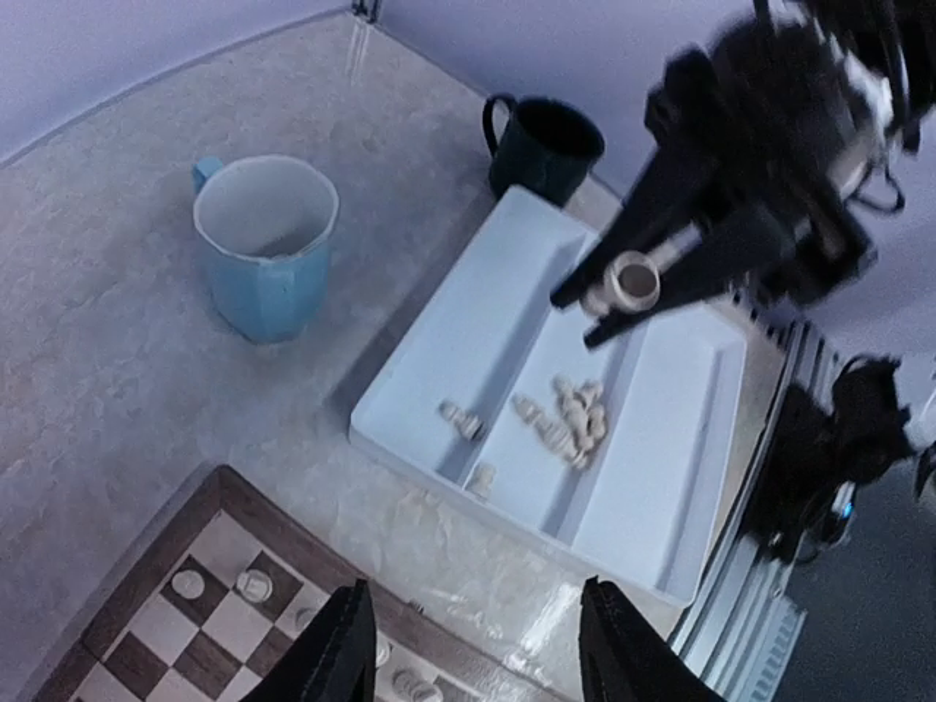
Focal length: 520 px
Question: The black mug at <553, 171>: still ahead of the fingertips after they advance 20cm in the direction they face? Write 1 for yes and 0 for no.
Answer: 1

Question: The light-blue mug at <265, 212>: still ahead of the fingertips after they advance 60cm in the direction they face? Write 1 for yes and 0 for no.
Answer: 0

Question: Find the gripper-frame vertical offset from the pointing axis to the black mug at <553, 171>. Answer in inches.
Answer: The up/down offset of the black mug at <553, 171> from the tool axis, in the gripper's frame, is 1.6in up.

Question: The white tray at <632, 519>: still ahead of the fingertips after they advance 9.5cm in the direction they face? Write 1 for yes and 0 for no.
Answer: 1

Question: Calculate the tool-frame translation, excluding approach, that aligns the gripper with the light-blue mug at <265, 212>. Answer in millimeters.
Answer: It's 130mm left and 33mm up in the gripper's frame.

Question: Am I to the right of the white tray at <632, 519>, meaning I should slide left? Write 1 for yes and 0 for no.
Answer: 0

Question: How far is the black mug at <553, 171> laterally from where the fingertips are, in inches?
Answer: Close to 2.9in right.

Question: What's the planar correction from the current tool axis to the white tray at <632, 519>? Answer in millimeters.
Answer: The in-plane displacement from the gripper axis to the white tray at <632, 519> amounts to 123mm right and 186mm down.

